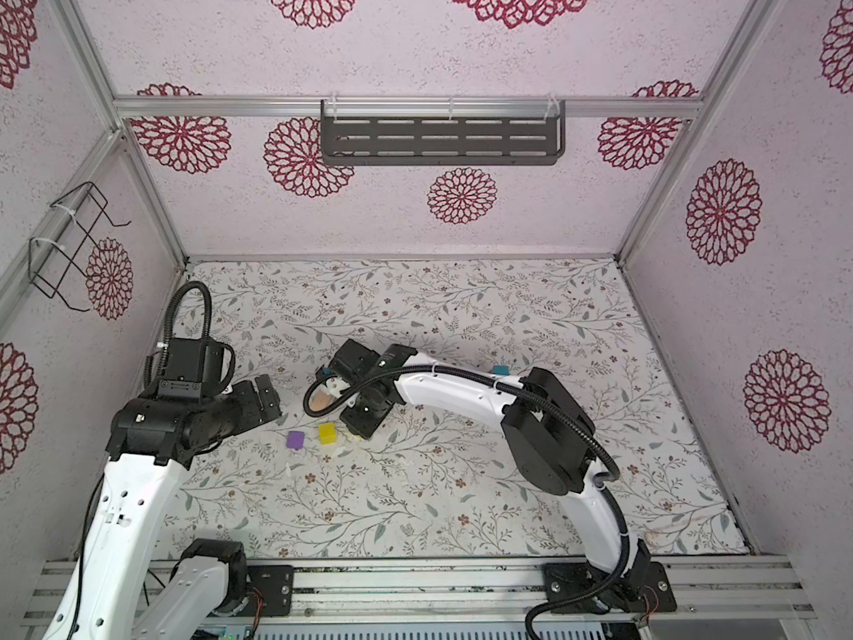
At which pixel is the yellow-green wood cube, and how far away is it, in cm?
(328, 434), 91.9 cm
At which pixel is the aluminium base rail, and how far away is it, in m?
(288, 592), 0.747 m
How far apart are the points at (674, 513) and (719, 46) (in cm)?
86.1
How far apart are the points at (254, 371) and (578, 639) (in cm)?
75.1
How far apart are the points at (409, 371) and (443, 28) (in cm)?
63.1
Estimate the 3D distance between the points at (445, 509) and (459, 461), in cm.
9.2
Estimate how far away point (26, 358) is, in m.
0.742
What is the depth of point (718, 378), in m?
0.943
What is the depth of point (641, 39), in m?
0.873
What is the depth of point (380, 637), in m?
0.721
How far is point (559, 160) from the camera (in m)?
0.943
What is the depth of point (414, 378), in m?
0.647
